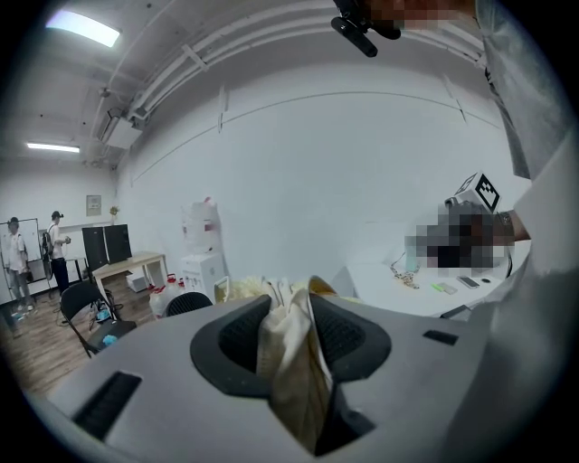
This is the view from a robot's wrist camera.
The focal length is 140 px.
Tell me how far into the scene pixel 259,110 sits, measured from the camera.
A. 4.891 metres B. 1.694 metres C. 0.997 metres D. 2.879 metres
C
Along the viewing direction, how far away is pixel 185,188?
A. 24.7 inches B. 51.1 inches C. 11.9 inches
B
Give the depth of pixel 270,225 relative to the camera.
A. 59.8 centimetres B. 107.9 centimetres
B
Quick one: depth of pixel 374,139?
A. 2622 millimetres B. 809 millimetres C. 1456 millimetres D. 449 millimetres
B
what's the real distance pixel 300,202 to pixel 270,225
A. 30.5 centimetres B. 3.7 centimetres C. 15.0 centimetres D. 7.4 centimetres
A
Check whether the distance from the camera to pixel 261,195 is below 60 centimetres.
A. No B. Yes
A
